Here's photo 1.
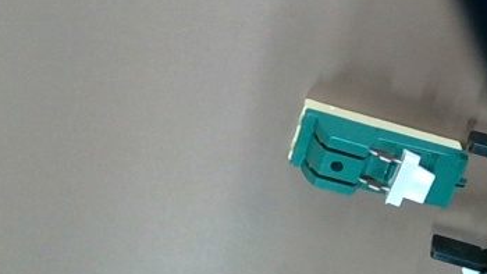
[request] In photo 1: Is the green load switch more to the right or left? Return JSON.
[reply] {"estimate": "right"}
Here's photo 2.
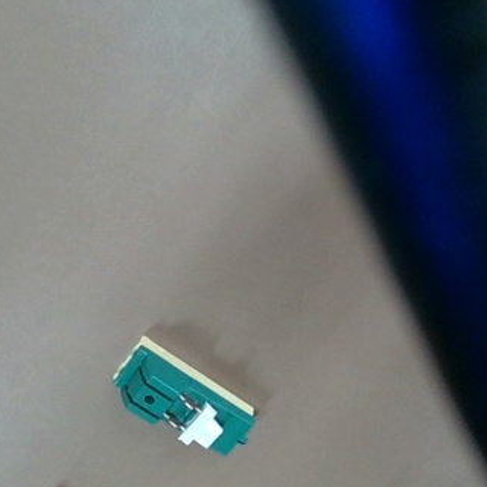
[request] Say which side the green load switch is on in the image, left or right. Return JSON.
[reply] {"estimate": "left"}
